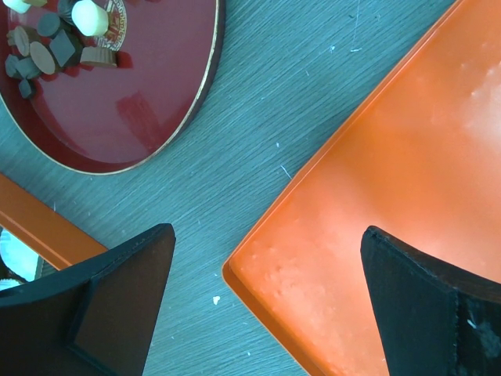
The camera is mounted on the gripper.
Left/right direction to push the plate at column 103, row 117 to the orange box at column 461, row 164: right.
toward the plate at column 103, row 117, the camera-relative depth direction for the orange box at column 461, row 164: farther
